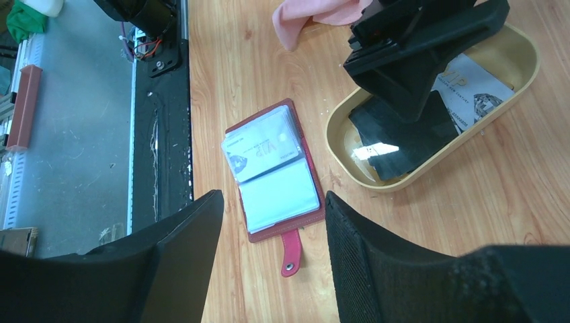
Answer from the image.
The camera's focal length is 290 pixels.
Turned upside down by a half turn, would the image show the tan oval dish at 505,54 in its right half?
no
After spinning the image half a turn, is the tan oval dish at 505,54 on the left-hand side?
yes
